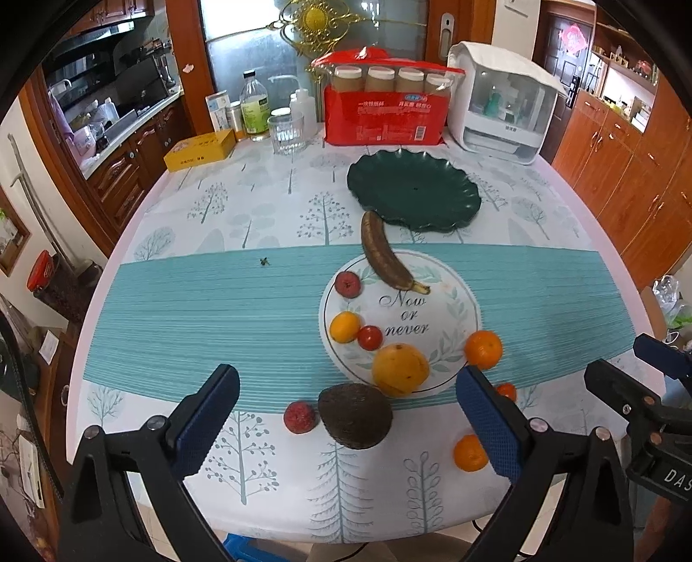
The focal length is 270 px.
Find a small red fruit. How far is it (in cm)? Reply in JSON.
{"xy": [347, 283], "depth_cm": 31.1}
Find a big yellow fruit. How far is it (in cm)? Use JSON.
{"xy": [400, 367], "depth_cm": 23.1}
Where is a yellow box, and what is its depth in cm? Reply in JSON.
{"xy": [212, 147], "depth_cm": 51.6}
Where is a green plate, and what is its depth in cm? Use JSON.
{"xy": [419, 192], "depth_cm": 43.9}
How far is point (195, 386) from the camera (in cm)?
26.5
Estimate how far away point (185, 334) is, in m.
0.301
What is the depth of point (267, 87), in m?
0.515
